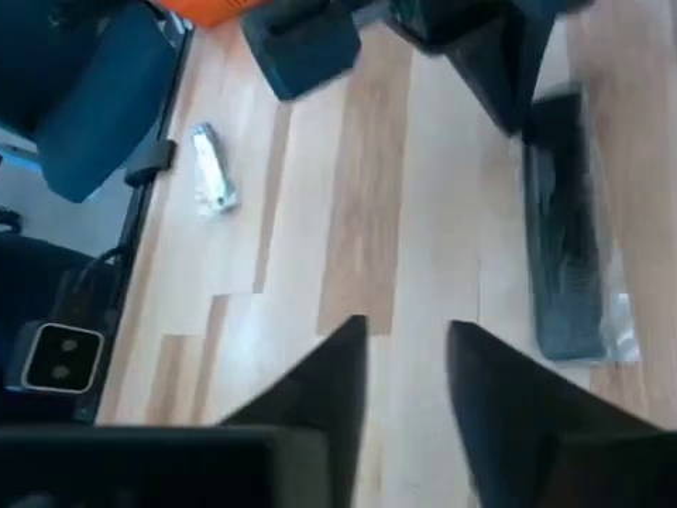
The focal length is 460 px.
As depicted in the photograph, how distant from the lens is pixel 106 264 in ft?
1.216

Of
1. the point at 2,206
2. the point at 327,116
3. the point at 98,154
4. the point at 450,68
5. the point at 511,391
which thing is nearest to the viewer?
the point at 511,391

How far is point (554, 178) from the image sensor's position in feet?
0.662

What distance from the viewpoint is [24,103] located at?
4.437 feet

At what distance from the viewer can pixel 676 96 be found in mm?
184

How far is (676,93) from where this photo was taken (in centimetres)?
18.4

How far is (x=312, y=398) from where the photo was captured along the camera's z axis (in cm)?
6.5

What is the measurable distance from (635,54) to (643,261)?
99 millimetres

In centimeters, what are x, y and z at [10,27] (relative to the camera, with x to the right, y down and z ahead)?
(-85.7, -59.3, 124.8)

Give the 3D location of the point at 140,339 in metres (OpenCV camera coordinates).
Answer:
(-0.141, 0.061, 0.335)

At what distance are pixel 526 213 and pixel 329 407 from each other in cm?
17.1

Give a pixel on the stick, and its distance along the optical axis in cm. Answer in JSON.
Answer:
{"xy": [564, 227], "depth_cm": 19.2}

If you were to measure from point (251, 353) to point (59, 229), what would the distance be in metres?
2.421

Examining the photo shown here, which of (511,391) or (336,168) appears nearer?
(511,391)

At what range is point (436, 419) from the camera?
198 mm

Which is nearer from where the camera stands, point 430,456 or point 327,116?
point 430,456

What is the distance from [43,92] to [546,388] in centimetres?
163.6

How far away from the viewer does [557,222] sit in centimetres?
19.5
